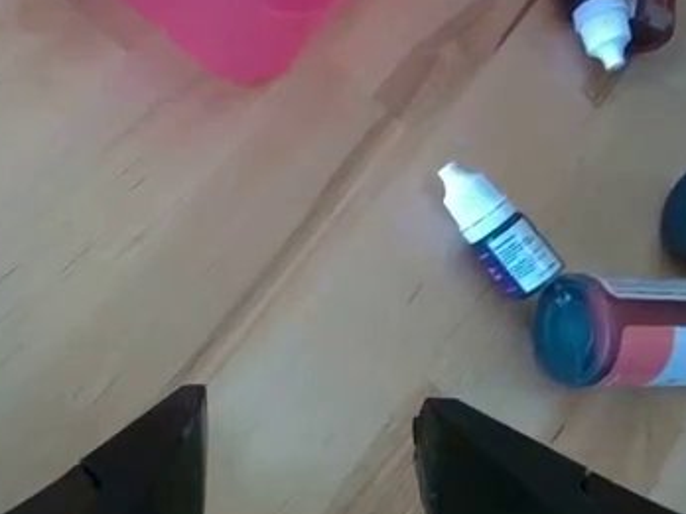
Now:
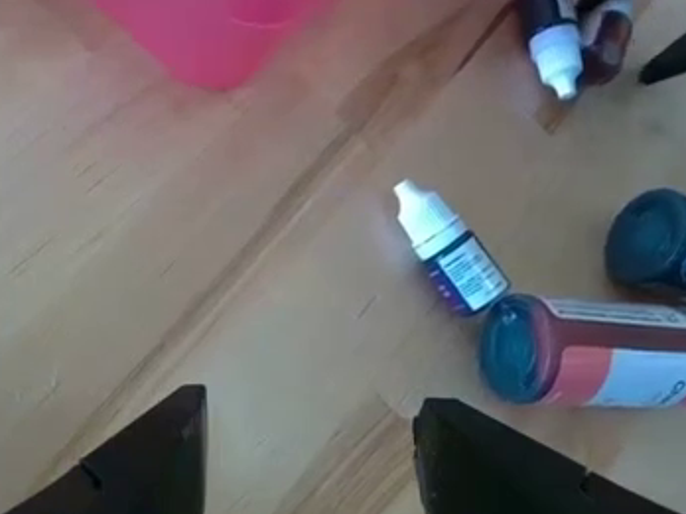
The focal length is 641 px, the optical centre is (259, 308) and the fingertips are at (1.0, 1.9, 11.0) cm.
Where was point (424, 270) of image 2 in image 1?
[473, 253]
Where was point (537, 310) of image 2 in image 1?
[592, 290]
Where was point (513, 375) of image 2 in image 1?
[570, 358]
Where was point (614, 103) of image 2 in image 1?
[665, 71]
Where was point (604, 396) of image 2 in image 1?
[667, 377]
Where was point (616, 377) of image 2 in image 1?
[679, 356]
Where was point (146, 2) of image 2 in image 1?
out of view
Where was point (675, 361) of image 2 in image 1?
out of view
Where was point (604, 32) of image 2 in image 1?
out of view
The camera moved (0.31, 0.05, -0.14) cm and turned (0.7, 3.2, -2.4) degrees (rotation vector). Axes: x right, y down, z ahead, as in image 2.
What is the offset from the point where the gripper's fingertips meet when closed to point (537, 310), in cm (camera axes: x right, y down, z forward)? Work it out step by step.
In image 1: (592, 290)
Lens distortion: small, but there's too little parallax to triangulate reliably
Depth by eye ≈ 18.5 cm
Right of the camera = (x - centre x) × depth / focal length = (537 - 259) × 18.5 / 641 = 8.0 cm
Down from the camera = (y - centre y) × depth / focal length = (310 - 308) × 18.5 / 641 = 0.1 cm
Offset = (right, down, depth) - fingertips = (8.0, 0.1, 18.5) - (1.0, 1.9, 11.0) = (7.0, -1.8, 7.5) cm
Between the fingers? no
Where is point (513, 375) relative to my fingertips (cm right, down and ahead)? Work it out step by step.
In image 1: (570, 358)
Lens distortion: small
With the camera's turn undone = (570, 358) rotated by (-0.7, -3.2, 2.4) degrees = (525, 376)
Disparity in x = 525 - 513 = 12 px
Pixels from centre = 525 - 259 = 266 px
Depth = (focal length × move right - pixels from centre × move ahead) / disparity = (641 × 0.31 - 266 × (-0.14)) / 12 = (198.71 - (-37.24)) / 12 = 235.95 / 12 = 19.7 cm
Right of the camera = (x - centre x) × depth / focal length = (513 - 259) × 19.7 / 641 = 7.8 cm
Down from the camera = (y - centre y) × depth / focal length = (375 - 308) × 19.7 / 641 = 2.1 cm
Offset = (right, down, depth) - fingertips = (7.8, 2.1, 19.7) - (1.0, 1.9, 11.0) = (6.8, 0.2, 8.7) cm
Between the fingers? no
